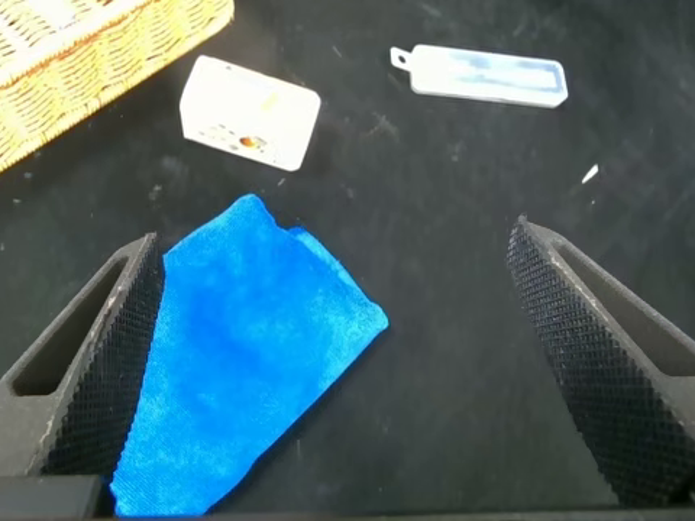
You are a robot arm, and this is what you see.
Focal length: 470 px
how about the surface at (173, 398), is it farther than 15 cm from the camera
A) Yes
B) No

A

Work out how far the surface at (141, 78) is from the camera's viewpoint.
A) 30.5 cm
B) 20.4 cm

A

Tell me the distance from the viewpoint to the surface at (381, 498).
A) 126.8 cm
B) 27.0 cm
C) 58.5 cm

B

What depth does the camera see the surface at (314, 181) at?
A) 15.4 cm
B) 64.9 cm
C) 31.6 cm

C

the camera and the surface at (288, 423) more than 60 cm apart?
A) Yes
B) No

B

